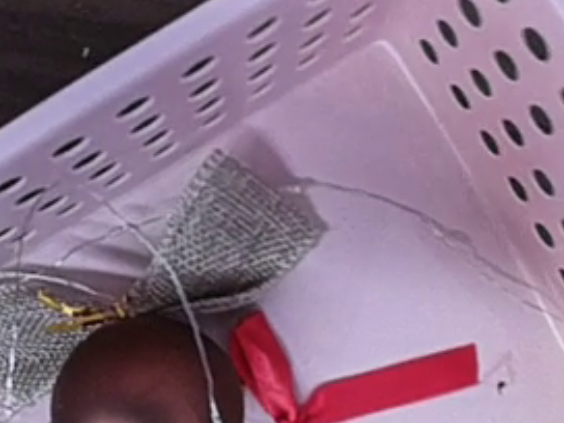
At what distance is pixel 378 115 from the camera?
0.662 feet

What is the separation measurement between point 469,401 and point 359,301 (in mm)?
46

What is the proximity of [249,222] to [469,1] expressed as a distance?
0.081 m

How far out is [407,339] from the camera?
0.658ft

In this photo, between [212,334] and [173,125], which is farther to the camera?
[212,334]

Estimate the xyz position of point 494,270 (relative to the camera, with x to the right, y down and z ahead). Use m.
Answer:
(0.063, 0.018, 0.203)

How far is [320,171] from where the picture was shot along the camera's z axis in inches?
7.87

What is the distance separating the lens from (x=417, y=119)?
7.96 inches

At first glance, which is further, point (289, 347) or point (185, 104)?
point (289, 347)

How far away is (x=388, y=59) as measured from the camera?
0.665ft

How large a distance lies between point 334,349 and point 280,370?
0.017m

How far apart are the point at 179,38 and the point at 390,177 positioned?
9.8 centimetres

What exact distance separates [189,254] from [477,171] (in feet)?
0.279

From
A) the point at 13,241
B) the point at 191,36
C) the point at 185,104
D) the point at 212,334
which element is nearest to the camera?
the point at 191,36

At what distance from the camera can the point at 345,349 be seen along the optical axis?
199mm

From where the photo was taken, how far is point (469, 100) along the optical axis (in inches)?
7.12

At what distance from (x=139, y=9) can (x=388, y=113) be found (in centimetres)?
8.1

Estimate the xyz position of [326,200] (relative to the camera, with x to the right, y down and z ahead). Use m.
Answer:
(0.013, -0.003, 0.200)

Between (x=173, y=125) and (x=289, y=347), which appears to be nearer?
(x=173, y=125)

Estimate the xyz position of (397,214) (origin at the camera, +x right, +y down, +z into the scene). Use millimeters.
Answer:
(33, 1, 201)

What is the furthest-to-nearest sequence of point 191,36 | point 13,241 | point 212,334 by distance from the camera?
point 212,334 > point 13,241 > point 191,36

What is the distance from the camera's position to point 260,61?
0.503 feet

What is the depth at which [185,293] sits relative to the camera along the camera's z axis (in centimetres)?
19.1
